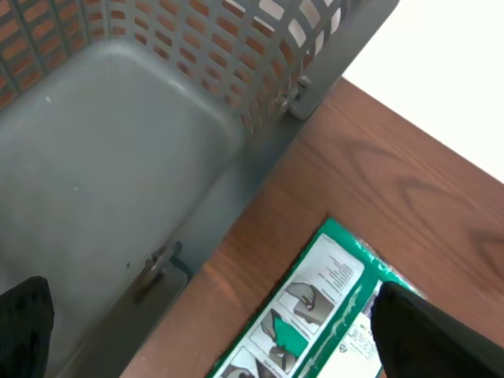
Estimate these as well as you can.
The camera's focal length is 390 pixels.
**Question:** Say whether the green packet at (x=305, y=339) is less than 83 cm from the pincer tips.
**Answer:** Yes.

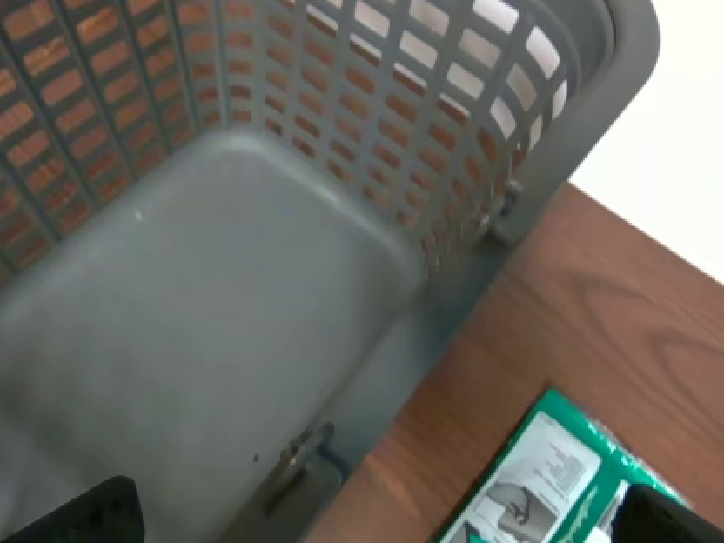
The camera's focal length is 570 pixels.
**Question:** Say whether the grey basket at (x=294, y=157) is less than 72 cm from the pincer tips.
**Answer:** Yes.

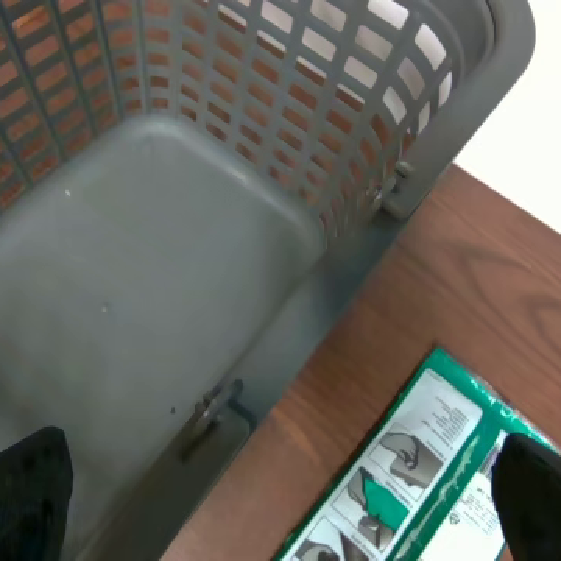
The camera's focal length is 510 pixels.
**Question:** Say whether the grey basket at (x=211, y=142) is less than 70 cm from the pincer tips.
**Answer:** Yes.

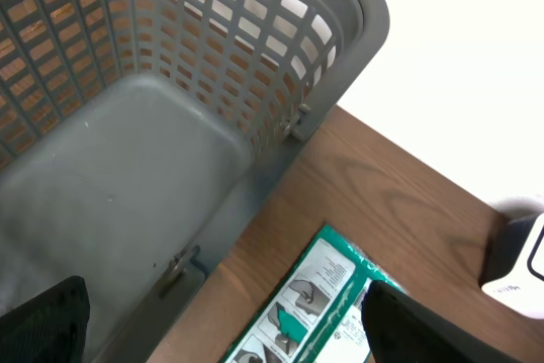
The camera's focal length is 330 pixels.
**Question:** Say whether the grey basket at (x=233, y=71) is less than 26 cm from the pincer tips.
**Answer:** No.

